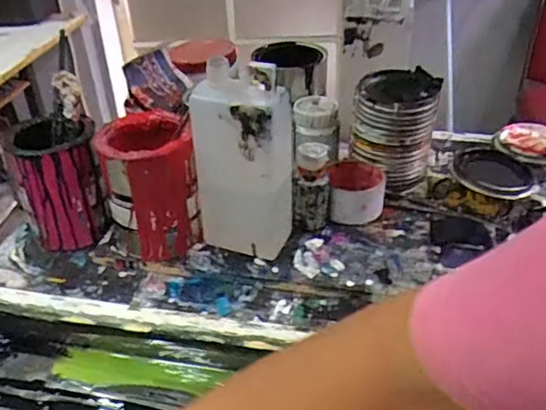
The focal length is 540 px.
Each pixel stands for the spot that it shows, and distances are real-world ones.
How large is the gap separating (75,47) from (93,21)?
0.139 meters

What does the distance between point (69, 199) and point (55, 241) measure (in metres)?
0.064

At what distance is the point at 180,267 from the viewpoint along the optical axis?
634 mm

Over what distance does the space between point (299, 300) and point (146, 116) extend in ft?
0.911

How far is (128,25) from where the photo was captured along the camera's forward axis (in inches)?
82.95

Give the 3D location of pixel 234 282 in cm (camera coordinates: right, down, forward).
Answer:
(-4.4, 8.8, 61.4)

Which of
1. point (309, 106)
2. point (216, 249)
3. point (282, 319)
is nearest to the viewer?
point (282, 319)

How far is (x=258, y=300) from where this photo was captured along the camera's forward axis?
0.599 meters

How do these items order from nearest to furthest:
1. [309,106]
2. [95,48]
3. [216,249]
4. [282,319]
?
[282,319] → [216,249] → [309,106] → [95,48]

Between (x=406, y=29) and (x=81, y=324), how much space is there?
551 mm

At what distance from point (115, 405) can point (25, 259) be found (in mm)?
270

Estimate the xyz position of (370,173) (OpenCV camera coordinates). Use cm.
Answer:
(12.6, -4.1, 71.2)

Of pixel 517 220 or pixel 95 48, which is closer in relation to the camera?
pixel 517 220

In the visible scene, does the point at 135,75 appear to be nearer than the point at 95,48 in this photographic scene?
Yes

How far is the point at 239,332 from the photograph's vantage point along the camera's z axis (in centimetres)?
49.6

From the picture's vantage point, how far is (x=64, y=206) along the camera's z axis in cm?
64.6

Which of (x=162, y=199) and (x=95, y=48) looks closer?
(x=162, y=199)

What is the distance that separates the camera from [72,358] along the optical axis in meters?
0.533

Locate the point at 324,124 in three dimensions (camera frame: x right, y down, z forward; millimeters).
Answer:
(70, -109, 739)

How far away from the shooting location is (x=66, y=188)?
63.7 centimetres

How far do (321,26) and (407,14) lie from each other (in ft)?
4.205

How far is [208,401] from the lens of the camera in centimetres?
33.4

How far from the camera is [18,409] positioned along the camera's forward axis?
0.485 metres
